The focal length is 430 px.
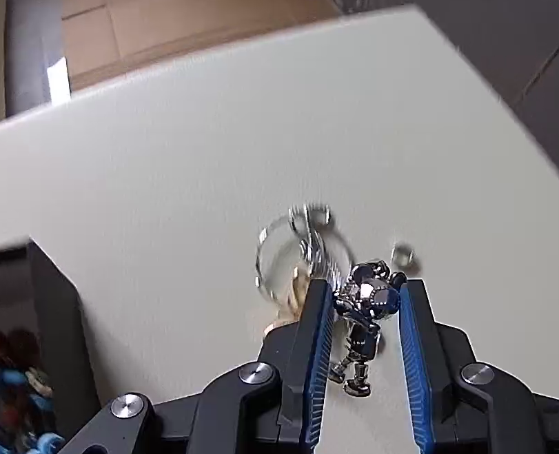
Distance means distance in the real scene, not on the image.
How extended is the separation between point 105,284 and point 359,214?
0.142m

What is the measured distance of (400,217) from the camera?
0.234 m

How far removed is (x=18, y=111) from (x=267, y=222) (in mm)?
808

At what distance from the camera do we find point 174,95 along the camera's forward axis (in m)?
0.255

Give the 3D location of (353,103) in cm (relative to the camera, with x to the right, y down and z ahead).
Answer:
(4.7, -8.0, 26.5)

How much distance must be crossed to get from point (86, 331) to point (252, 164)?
0.129 m

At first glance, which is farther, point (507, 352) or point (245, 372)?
point (507, 352)

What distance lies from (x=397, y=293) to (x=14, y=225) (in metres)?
0.207

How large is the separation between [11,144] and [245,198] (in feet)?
0.519

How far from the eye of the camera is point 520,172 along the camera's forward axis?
25.2cm

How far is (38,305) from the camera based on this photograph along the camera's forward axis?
13.9 centimetres

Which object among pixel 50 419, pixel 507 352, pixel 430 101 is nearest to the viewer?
pixel 50 419

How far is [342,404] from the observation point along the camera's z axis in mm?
189

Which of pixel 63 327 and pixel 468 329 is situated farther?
pixel 468 329

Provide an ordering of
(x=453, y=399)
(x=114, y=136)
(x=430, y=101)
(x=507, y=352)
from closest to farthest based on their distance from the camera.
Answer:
(x=453, y=399) → (x=507, y=352) → (x=114, y=136) → (x=430, y=101)

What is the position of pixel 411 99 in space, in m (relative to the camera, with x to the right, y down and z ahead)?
(0.089, -0.087, 0.271)

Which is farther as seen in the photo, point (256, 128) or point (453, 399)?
point (256, 128)

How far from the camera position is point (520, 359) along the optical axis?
0.201m

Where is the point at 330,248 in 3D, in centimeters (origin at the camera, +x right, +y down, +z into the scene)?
(2.7, 1.1, 22.3)

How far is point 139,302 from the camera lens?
0.201 m

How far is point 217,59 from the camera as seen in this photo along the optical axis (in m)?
0.271

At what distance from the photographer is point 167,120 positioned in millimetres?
247
